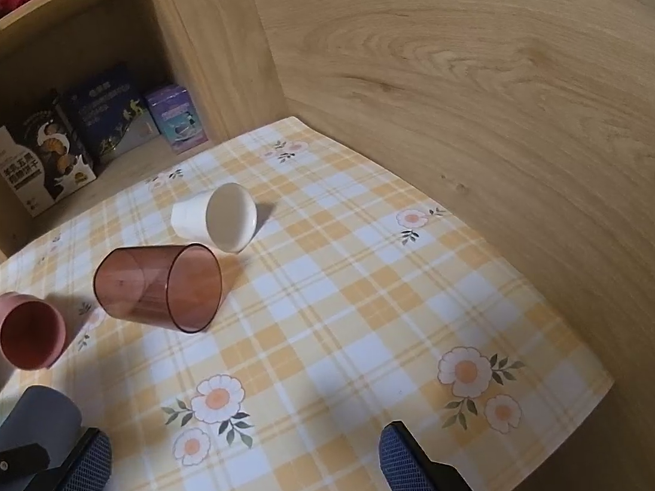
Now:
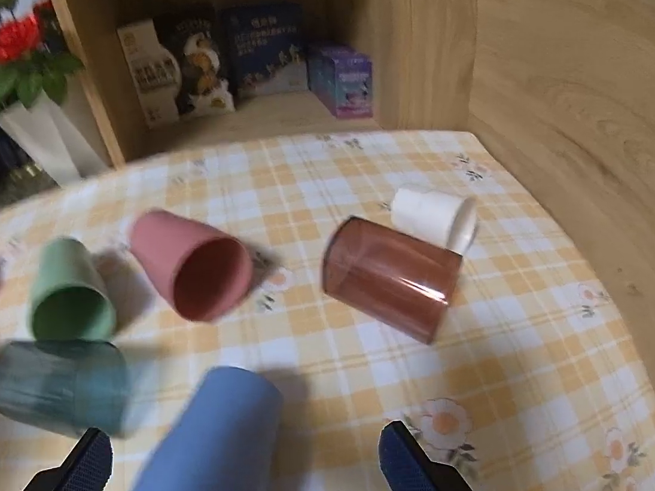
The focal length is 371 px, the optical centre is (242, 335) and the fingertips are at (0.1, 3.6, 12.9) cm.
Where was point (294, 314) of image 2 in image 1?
[101, 343]
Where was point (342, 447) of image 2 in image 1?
[126, 440]
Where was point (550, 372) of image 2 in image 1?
[348, 316]
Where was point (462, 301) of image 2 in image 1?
[243, 281]
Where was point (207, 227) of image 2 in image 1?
[24, 296]
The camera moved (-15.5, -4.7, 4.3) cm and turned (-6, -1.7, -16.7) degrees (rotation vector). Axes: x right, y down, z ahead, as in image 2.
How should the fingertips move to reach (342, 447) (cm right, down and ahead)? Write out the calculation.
Same point in image 1: (126, 440)
Lens distortion: too large to triangulate
Depth ≈ 22.1 cm
Right of the camera ≈ 6.3 cm
Down from the camera ≈ 7.1 cm
From the fingertips = (right, down, depth) − fingertips = (6.3, 7.1, 22.1) − (0.1, 3.6, 12.9) = (6.2, 3.5, 9.2) cm
Between the fingers? no
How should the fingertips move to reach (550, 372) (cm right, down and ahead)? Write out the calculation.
Same point in image 1: (348, 316)
Lens distortion: too large to triangulate
Depth ≈ 21.7 cm
Right of the camera ≈ 24.4 cm
Down from the camera ≈ 2.9 cm
From the fingertips = (right, down, depth) − fingertips = (24.4, 2.9, 21.7) − (0.1, 3.6, 12.9) = (24.3, -0.7, 8.8) cm
Between the fingers? no
